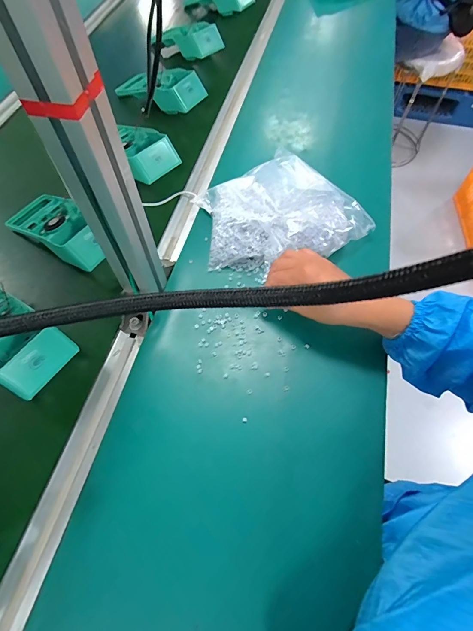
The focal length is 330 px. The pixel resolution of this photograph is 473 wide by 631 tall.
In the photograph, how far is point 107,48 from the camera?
86.5 centimetres

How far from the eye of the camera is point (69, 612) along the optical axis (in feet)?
0.954

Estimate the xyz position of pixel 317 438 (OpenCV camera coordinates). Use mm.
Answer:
(90, 135, 364)

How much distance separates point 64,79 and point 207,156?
1.400 ft

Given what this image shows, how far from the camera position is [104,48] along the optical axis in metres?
0.866

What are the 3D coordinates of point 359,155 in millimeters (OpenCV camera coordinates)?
(207, -269, 554)

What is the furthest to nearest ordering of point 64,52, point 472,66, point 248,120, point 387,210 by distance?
point 472,66 → point 248,120 → point 387,210 → point 64,52

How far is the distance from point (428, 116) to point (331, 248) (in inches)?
76.79

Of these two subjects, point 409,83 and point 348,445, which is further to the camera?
point 409,83

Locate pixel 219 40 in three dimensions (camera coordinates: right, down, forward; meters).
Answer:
(-0.037, -0.613, 0.735)

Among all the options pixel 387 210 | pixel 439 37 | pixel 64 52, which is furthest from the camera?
pixel 439 37

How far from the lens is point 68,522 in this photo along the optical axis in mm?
326

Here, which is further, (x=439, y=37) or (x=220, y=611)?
(x=439, y=37)

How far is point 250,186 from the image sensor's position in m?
0.496

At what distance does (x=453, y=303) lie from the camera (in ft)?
1.150

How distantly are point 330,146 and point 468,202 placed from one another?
1.304 metres

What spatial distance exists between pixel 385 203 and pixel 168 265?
371mm

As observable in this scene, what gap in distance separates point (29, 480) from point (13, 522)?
3.7 centimetres

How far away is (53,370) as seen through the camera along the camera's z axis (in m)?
0.375

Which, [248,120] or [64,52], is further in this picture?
[248,120]

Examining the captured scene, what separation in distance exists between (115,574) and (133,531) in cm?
3.6

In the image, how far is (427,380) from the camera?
1.248 feet

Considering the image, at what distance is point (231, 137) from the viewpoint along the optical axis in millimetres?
629
